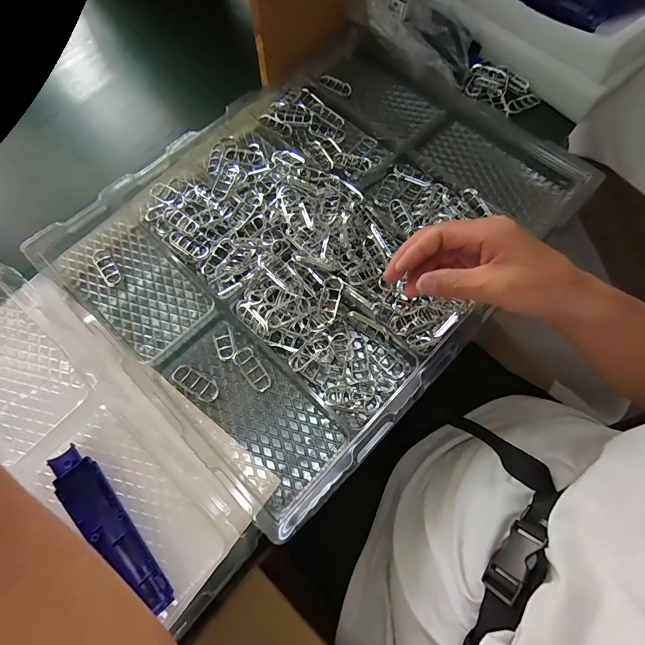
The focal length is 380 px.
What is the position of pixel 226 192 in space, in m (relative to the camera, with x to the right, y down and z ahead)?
(-0.119, -0.161, 0.465)

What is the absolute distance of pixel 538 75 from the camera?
20.98 inches

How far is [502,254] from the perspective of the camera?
29.2 cm

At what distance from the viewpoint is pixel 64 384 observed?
393 millimetres

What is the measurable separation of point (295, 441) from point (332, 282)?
174mm

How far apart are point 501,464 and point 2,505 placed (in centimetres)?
37.9

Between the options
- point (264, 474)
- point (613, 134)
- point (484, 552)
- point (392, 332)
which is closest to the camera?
point (484, 552)

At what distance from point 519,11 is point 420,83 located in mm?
165

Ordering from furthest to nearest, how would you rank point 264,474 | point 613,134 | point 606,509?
point 613,134 > point 264,474 > point 606,509

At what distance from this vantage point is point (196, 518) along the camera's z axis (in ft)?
1.171

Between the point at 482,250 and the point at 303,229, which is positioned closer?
the point at 482,250

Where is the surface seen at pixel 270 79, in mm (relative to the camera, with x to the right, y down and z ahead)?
(-75, -350, 543)

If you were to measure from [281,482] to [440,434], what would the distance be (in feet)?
0.789

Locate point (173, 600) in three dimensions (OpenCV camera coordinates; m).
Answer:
(-0.131, 0.245, 0.332)

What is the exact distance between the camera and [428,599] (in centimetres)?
34.8

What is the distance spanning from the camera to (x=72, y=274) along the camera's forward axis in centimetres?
44.9

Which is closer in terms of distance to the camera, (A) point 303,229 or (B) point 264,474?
(B) point 264,474

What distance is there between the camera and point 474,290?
301mm

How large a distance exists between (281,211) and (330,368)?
0.633 feet

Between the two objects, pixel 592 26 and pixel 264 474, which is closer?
pixel 264 474

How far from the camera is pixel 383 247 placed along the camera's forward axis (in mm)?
436

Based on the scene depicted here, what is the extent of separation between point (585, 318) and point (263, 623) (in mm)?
508

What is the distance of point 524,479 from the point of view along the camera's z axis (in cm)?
33.9
